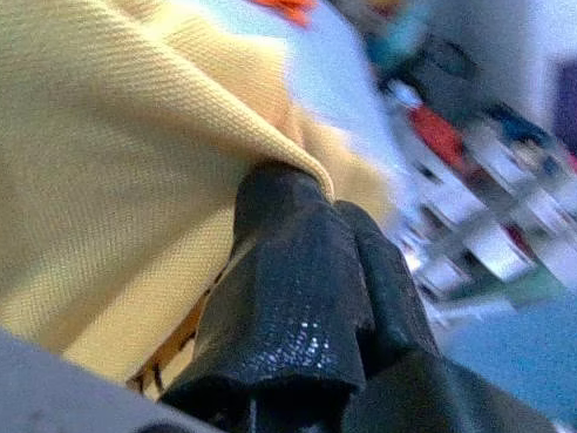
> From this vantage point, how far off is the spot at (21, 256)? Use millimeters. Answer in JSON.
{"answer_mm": 97}
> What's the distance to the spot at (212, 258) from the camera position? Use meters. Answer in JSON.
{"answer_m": 0.096}
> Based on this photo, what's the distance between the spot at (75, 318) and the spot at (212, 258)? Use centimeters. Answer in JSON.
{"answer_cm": 3.4}
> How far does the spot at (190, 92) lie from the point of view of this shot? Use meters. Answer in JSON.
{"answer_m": 0.076}
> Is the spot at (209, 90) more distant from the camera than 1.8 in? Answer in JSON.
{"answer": true}
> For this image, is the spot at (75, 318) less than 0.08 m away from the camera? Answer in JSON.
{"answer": false}
